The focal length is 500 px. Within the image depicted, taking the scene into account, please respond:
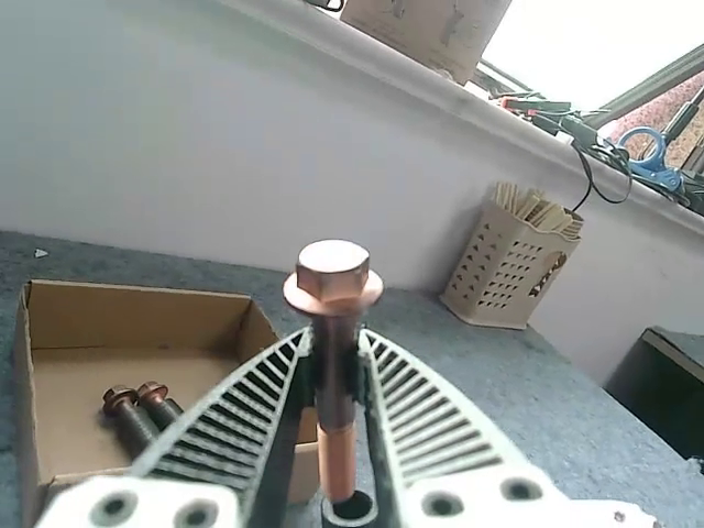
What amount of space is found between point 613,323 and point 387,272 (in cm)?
66.9

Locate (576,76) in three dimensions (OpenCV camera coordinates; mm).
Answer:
(528, -442, 1169)

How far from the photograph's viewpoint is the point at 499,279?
0.658m

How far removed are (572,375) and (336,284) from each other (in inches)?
26.04

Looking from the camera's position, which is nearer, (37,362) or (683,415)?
(37,362)

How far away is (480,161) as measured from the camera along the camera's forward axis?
2.049 ft

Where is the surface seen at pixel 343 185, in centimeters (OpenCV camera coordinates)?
(-0.9, -8.8, 54.8)

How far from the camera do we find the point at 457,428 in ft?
0.299

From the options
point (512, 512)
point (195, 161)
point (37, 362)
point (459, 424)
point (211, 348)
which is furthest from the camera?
point (195, 161)

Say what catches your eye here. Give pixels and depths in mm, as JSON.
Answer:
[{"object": "white wall", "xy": [166, 133], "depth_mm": 433}, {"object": "copper-coloured metal bolt", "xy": [331, 289], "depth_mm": 107}]

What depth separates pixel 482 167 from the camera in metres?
0.633

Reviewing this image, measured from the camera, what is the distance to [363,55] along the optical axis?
0.449 meters

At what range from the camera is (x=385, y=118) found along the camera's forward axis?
0.526m

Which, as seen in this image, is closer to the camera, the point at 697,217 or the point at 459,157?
the point at 459,157

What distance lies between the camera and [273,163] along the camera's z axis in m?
0.495

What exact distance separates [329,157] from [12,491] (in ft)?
1.267

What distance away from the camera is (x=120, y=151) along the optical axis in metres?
0.423

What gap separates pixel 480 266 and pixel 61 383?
50.7 cm
